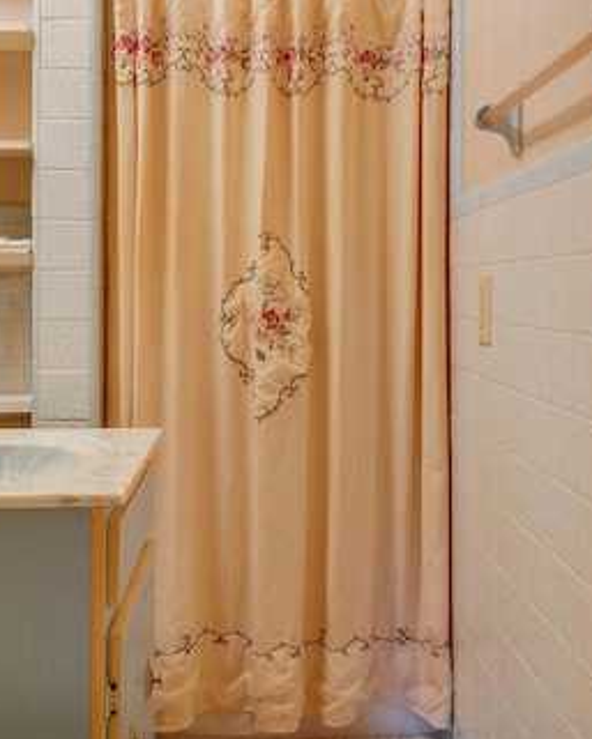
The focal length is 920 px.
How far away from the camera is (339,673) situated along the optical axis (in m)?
2.26

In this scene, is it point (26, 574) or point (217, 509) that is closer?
point (26, 574)

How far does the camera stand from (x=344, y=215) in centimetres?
219

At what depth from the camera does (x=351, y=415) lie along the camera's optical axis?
223cm

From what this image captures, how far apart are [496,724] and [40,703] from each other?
878mm

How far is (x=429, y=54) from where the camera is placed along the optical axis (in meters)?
2.13

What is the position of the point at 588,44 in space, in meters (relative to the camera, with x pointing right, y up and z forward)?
(0.37, 0.41, 1.10)

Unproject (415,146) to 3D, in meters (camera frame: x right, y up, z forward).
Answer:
(0.29, 0.54, 2.17)

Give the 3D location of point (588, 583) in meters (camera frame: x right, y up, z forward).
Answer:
(0.40, -0.28, 1.27)

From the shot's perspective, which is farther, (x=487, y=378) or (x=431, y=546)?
(x=431, y=546)

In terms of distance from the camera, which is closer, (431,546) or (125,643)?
(125,643)

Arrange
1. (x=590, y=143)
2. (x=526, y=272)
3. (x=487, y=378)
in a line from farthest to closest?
(x=487, y=378) → (x=526, y=272) → (x=590, y=143)

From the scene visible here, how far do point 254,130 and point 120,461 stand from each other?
2.96 feet

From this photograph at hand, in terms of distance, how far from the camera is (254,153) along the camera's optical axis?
215 centimetres

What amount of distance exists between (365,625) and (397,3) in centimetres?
150

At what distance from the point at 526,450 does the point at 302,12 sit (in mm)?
1192

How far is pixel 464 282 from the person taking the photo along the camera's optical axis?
2053 mm

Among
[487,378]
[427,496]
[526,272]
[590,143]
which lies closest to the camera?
[590,143]

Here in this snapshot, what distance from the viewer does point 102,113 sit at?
2.13 metres

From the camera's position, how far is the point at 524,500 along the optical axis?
1593 millimetres

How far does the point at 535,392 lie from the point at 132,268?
1034 millimetres

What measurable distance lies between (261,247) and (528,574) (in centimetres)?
100

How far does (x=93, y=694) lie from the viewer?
1.41 meters
